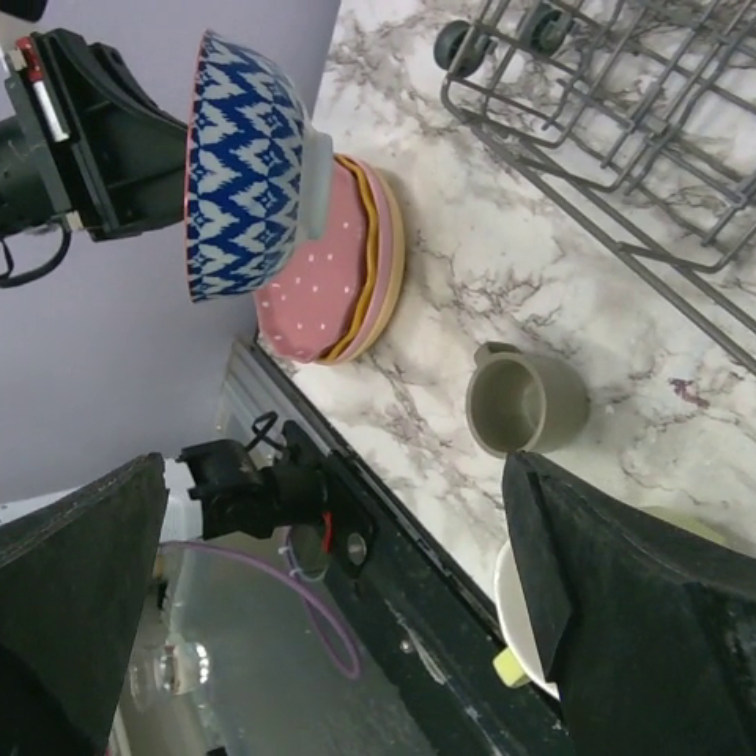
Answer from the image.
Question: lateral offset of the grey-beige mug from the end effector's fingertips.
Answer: Right by 12.1 cm

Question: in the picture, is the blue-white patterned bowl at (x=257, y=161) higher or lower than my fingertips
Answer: Higher

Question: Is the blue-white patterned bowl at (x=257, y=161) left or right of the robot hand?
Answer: Left

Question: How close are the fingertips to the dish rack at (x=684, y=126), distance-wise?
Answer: Roughly 32.1 cm

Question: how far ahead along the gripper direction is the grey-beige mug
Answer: Roughly 18.5 cm

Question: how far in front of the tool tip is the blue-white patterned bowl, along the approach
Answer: Roughly 13.4 cm

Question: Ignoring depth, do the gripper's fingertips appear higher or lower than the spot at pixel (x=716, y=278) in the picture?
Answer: Lower

